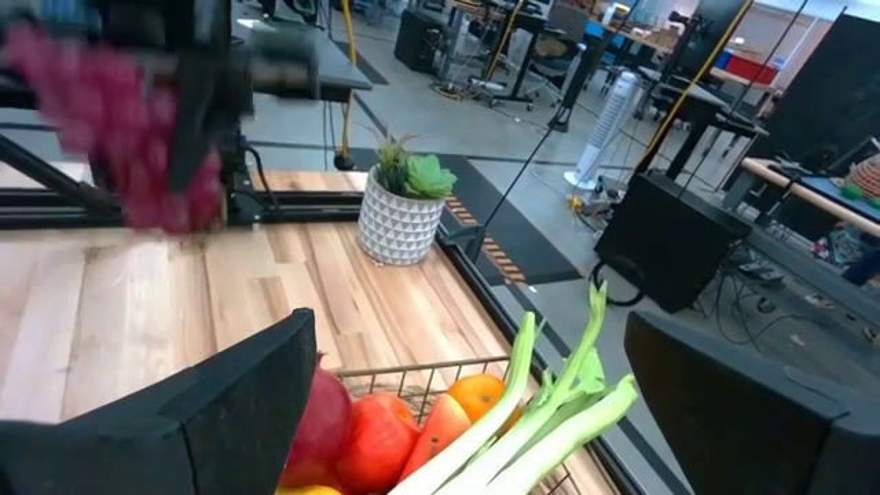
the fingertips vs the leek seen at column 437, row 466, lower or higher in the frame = higher
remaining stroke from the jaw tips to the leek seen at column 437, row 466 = 138 mm
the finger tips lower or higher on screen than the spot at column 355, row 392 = higher
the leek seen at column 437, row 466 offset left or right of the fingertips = left 10 mm
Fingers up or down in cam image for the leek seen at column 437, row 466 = down
